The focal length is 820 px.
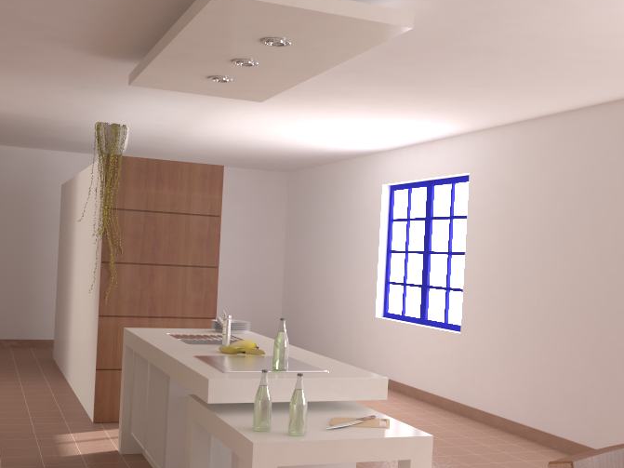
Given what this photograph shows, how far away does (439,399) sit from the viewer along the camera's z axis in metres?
7.53

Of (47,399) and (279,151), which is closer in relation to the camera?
(47,399)

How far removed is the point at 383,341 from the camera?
28.5 ft

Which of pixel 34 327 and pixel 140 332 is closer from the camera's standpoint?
pixel 140 332

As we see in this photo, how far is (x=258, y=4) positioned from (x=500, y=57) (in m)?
1.75

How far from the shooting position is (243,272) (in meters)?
11.5

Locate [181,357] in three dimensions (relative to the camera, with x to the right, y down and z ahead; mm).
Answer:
(-630, 599, 3980)

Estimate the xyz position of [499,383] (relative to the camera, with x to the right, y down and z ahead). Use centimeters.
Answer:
(154, 123, 670)

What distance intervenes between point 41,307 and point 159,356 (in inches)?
266

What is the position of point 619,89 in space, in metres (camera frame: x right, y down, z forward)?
(1.98, -0.93, 5.32)

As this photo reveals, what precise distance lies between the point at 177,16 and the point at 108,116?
11.7 ft

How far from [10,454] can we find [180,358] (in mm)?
1852

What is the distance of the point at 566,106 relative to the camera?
5950mm

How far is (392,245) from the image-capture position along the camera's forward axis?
8.97 m

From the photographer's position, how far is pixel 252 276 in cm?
1152

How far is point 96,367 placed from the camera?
6122 millimetres

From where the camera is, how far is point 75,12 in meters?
4.27

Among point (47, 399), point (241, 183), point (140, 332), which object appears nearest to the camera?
point (140, 332)

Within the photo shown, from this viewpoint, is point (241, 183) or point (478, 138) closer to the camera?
point (478, 138)

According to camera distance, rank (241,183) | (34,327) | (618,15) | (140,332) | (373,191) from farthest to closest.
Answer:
(241,183) > (34,327) > (373,191) > (140,332) > (618,15)

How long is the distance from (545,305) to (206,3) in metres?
3.81

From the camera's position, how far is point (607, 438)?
18.1 ft

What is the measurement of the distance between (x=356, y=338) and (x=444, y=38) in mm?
5416
